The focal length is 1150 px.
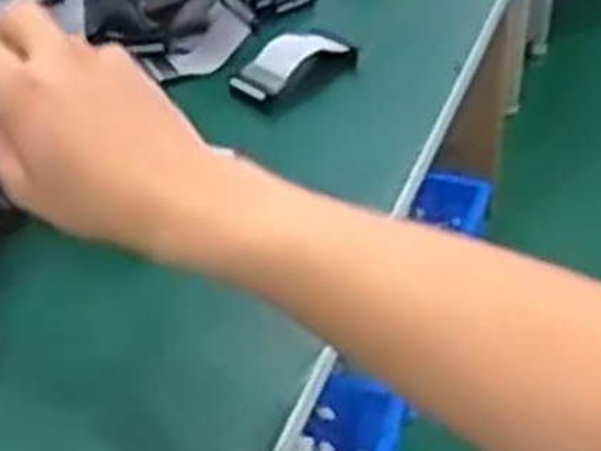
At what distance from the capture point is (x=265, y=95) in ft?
2.604

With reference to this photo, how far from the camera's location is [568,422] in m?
0.425

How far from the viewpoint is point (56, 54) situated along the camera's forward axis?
1.606ft

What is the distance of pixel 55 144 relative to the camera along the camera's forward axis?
0.478m

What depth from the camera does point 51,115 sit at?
476 mm

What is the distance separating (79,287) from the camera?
643 millimetres

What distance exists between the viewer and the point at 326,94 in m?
0.839

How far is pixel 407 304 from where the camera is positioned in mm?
443

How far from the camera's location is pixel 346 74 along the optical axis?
84.6 cm

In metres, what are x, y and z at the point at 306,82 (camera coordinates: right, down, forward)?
(0.003, -0.100, 0.823)

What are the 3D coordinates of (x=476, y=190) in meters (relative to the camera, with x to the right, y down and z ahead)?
(0.251, -0.048, 1.688)

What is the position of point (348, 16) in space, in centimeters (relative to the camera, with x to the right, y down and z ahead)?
(3.7, -16.7, 94.2)
